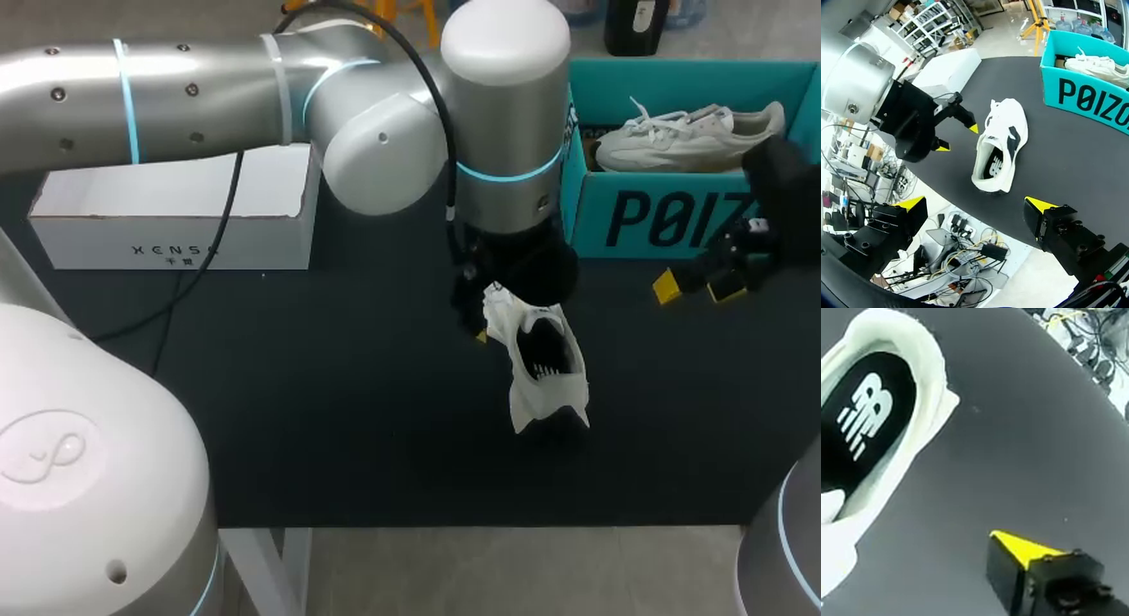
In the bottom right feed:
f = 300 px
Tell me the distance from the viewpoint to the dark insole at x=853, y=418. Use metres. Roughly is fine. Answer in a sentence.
The dark insole at x=853, y=418 lies at roughly 0.19 metres from the camera.
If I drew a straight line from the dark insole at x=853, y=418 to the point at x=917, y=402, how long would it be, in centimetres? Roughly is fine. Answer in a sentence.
The segment joining the dark insole at x=853, y=418 and the point at x=917, y=402 has a length of 6 centimetres.
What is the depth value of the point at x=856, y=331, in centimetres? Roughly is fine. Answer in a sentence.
Measured from the camera, the point at x=856, y=331 is 14 centimetres away.
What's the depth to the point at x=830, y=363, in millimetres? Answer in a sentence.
The point at x=830, y=363 lies at roughly 154 millimetres from the camera.
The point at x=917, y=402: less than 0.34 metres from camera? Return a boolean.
True
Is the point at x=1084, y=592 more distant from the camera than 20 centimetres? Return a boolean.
False
